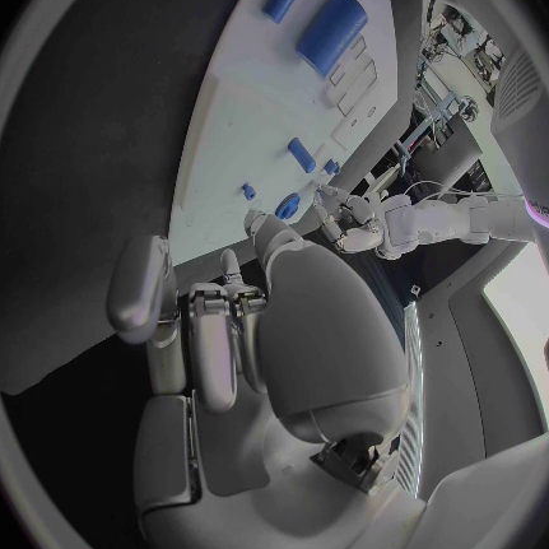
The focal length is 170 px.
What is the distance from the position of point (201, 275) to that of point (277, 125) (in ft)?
0.919

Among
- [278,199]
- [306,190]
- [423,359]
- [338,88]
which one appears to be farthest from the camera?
[423,359]

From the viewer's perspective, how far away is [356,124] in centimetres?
23.6

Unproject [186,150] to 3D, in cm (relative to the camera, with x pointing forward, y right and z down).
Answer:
(11.7, -7.4, -8.2)

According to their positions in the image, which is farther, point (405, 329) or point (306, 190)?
point (405, 329)

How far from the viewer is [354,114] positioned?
20.8cm

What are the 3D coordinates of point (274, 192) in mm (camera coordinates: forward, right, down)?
(269, 0, -107)

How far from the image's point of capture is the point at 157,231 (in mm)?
165

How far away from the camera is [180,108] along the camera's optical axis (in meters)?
0.094

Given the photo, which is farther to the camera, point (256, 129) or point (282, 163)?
point (282, 163)

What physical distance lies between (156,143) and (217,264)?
26.4 cm

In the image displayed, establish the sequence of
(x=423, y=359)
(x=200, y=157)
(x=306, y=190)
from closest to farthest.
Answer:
(x=200, y=157) → (x=306, y=190) → (x=423, y=359)

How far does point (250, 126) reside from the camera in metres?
0.130

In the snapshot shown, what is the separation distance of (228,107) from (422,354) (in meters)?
2.972

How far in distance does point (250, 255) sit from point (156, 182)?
0.328 metres

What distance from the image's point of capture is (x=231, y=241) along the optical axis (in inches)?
12.00

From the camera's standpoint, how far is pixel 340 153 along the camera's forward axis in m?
0.315

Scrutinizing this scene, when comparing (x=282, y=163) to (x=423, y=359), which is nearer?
(x=282, y=163)

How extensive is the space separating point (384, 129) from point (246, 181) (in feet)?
1.474

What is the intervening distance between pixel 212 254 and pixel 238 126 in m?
0.215

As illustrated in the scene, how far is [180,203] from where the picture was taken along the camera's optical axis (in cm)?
14.5

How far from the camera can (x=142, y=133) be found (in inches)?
3.36

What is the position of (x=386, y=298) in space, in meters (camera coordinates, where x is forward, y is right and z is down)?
(2.222, 1.669, 0.302)
